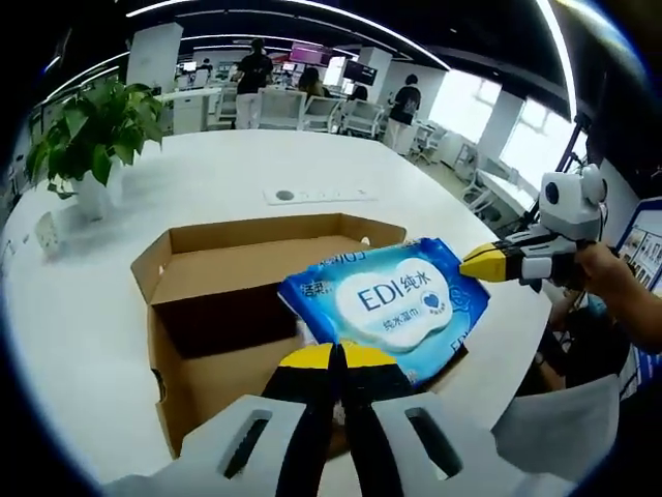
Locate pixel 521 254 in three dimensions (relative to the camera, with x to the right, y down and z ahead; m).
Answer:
(0.169, 0.007, 0.149)

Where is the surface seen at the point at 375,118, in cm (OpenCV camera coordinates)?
(56.9, -194.0, 289.8)

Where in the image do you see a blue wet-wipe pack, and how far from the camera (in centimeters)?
(387, 305), 15.4 centimeters

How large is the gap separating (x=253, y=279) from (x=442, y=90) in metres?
6.26

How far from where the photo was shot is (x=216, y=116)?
2178mm

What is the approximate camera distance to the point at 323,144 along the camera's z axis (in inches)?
32.82

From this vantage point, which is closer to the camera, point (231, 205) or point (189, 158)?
point (231, 205)

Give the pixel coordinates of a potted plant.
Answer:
(91, 135)

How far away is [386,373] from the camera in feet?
0.25

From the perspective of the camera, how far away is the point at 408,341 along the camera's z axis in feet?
0.44

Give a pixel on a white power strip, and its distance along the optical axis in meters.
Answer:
(316,196), 0.506 meters

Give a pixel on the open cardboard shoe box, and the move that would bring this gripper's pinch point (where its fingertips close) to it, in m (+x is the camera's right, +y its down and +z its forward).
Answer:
[197, 271], offset (-0.160, -0.021, 0.088)

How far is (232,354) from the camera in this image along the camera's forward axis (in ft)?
0.69

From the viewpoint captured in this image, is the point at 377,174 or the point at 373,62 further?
the point at 373,62

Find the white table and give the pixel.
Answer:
[72,311]

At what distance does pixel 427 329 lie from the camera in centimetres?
14.8

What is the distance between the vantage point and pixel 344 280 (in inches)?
6.36

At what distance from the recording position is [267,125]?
1821 mm

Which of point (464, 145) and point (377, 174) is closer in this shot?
point (377, 174)

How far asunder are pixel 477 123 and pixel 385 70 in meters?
3.20

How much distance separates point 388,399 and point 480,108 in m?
5.72

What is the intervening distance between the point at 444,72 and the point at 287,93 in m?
5.00
